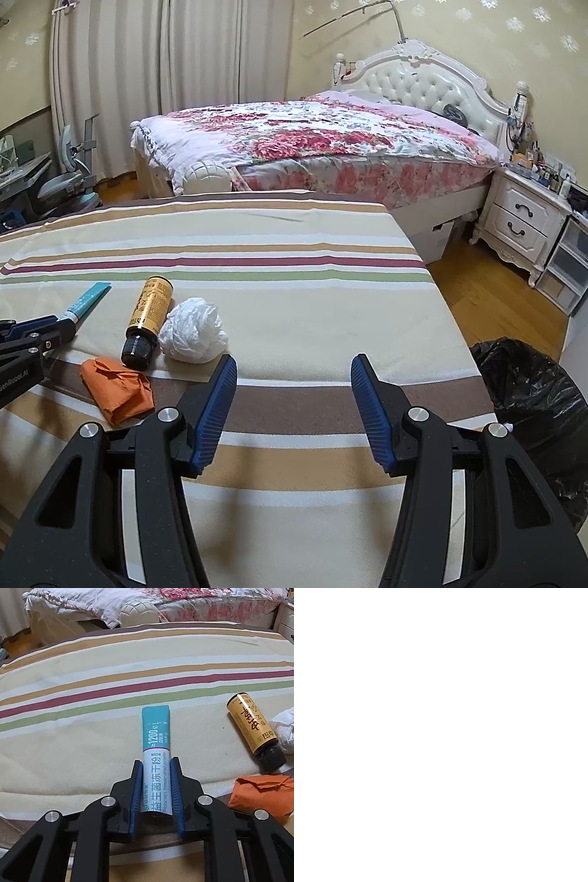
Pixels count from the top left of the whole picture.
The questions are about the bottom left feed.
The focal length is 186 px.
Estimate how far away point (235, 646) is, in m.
0.239
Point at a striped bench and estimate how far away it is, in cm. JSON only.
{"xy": [92, 686], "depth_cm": 18.4}
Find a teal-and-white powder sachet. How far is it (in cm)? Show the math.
Location: (156, 746)
Edges: (142, 761), (170, 760)
Size in pixels = √((170 − 142)² + (761 − 760)²) = 28 px
Actual size ≈ 1.8 cm
Distance = focal length × actual size ÷ size in pixels = 186 × 1.8 ÷ 28 = 12.0 cm
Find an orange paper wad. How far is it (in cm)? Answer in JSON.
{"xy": [264, 796], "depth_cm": 10.0}
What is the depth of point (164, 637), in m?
0.248
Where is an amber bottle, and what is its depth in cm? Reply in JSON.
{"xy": [252, 728], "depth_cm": 12.9}
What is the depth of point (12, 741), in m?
0.139
